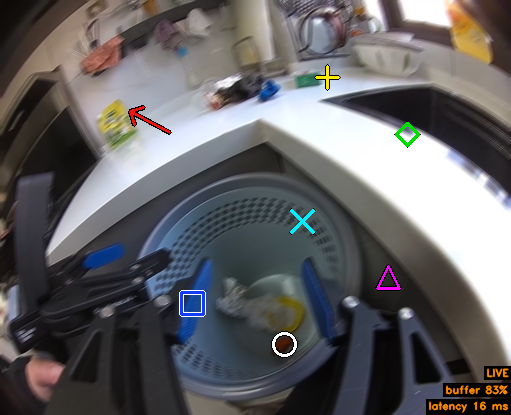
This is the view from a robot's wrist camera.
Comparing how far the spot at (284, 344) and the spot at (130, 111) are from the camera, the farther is the spot at (130, 111).
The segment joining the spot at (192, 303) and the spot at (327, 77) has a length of 52.8 centimeters.
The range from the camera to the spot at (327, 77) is 37.2 centimeters.
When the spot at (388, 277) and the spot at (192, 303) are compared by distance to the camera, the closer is the spot at (192, 303).
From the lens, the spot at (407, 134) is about 13.2 centimeters away.
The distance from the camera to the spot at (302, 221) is 26.3 centimeters.
